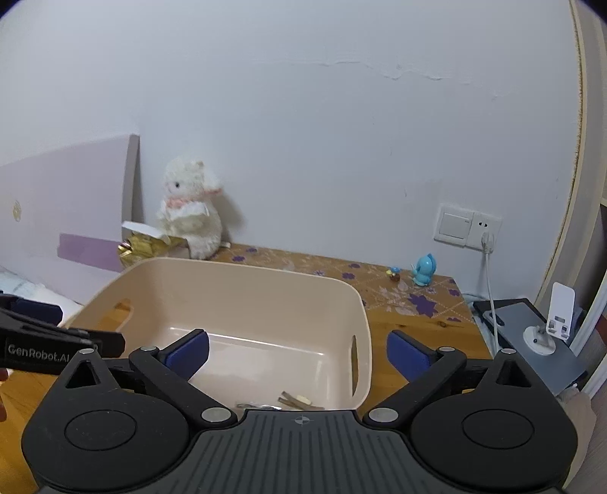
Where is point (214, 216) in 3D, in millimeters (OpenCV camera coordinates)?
(-204, -115, 627)

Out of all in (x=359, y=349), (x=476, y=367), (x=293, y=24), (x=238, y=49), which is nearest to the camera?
(x=476, y=367)

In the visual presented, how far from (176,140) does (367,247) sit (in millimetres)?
545

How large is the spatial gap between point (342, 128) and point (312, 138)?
6.8 centimetres

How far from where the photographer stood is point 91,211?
65.2 centimetres

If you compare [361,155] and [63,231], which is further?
[63,231]

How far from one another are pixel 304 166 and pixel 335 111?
5.58 inches

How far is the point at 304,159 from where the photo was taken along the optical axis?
59.8cm

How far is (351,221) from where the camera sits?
2.107 ft

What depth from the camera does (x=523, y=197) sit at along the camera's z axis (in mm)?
526

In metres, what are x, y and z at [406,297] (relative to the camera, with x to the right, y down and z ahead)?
(0.209, 0.063, 0.548)

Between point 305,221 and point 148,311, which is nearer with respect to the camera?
point 148,311

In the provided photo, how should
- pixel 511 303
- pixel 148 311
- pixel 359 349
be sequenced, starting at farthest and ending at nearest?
pixel 511 303, pixel 148 311, pixel 359 349

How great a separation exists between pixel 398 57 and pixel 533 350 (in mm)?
692

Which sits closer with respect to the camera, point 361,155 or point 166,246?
point 166,246

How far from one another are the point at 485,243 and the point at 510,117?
1.030ft

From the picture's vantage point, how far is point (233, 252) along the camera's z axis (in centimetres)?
67.2

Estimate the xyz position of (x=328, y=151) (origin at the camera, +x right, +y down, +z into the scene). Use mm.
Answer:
(56, -250, 581)

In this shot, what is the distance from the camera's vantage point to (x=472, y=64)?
1.387ft

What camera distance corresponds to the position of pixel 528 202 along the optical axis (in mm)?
528

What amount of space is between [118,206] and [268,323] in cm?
56.3

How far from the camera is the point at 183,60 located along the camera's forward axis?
52.1cm

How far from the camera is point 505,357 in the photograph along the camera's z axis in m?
0.075
